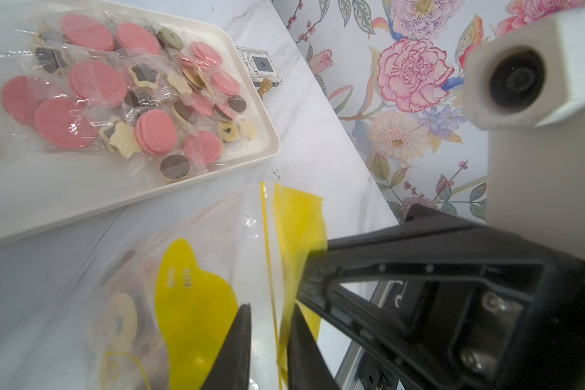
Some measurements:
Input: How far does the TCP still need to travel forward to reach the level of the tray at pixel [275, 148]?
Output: 28.4 centimeters
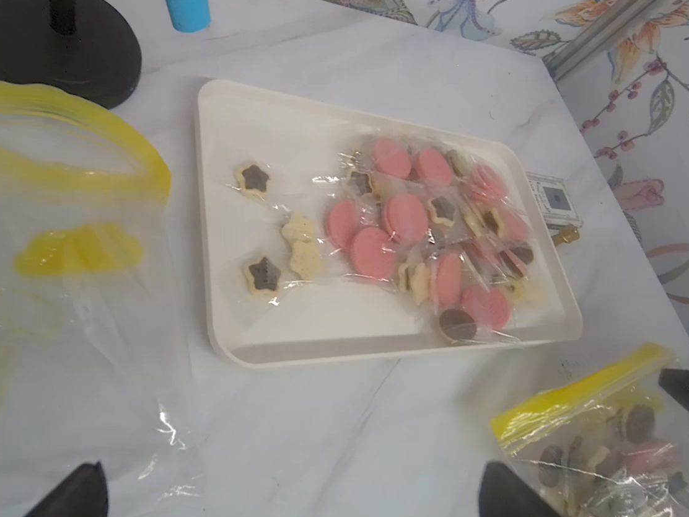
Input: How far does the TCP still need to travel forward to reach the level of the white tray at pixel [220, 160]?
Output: 26.7 centimeters
